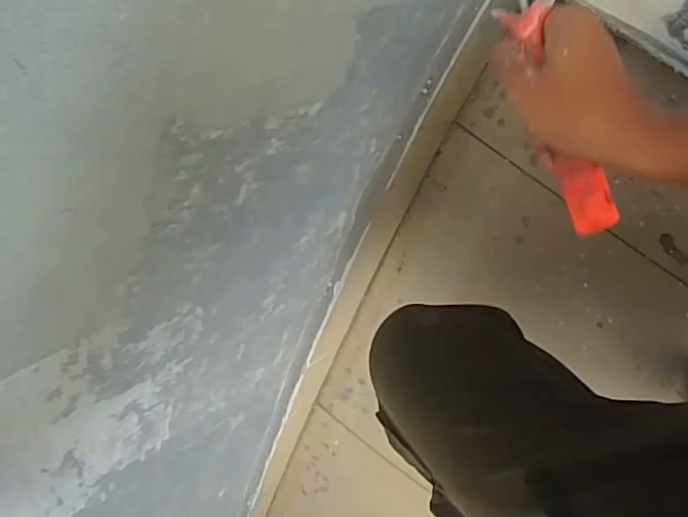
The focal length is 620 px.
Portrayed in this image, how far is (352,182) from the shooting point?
71.0cm

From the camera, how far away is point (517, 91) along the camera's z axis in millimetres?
339

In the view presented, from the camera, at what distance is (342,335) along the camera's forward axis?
0.99 m

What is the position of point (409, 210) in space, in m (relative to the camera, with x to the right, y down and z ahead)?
(0.092, -0.068, 0.862)

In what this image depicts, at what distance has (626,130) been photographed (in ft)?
1.00

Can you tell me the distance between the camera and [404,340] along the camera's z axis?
0.68m

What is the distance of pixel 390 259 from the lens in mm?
913

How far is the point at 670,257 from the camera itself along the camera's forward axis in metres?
0.67

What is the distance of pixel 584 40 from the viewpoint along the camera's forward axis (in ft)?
1.04

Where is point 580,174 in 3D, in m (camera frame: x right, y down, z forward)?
(0.147, -0.052, 0.362)

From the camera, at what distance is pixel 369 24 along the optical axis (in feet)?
1.69

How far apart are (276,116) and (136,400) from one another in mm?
335

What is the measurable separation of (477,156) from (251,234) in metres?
0.33

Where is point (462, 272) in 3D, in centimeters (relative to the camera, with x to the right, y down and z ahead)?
(16.4, 1.9, 84.7)
